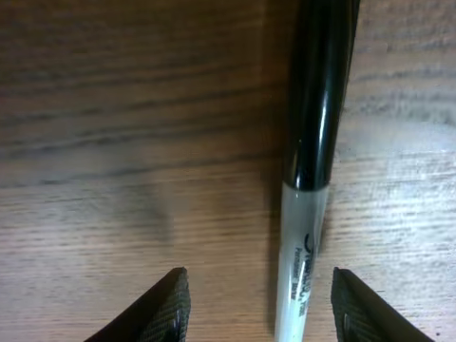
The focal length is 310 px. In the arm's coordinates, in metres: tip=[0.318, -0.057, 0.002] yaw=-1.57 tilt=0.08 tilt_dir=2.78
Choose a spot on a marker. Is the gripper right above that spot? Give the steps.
Marker: pixel (327, 20)
Spot straight below the gripper: (263, 253)
Offset right in the image ~ 0.014 m
Offset up in the image ~ 0.073 m
Image right, in the arm's axes = (cos(yaw), sin(yaw)) = (cos(-1.57), sin(-1.57)) = (0.001, -1.000)
Image up, in the arm's axes = (-sin(yaw), cos(yaw)) = (1.000, 0.001)
Move = offset right * image right + offset up * image up = 0.014 * (0.001, -1.000) + 0.073 * (1.000, 0.001) = (0.073, -0.014) m
Target = tip + move = (0.318, -0.057) + (0.073, -0.014) = (0.391, -0.071) m
Distance to move = sqrt(0.073**2 + (-0.014)**2) = 0.074 m
Lined up (within 0.02 m)? 0.074 >= 0.02, so no
